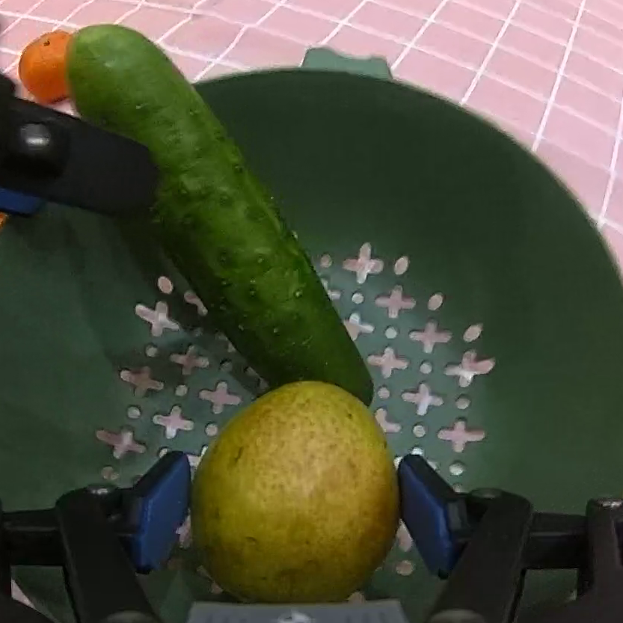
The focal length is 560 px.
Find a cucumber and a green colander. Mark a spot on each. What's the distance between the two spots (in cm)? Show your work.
Cucumber: pixel (207, 210), depth ≈ 15.6 cm
Green colander: pixel (529, 188), depth ≈ 17.1 cm
Offset across the image ≈ 10.3 cm
Depth offset = 17.1 - 15.6 = 1.5 cm
Distance = sqrt(offset across the image^2 + depth offset^2) = sqrt(10.3^2 + 1.5^2) = 10.4 cm
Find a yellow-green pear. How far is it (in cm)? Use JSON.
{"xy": [297, 502], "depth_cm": 11.7}
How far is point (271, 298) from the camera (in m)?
0.17
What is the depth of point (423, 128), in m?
0.18
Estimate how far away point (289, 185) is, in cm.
21.5
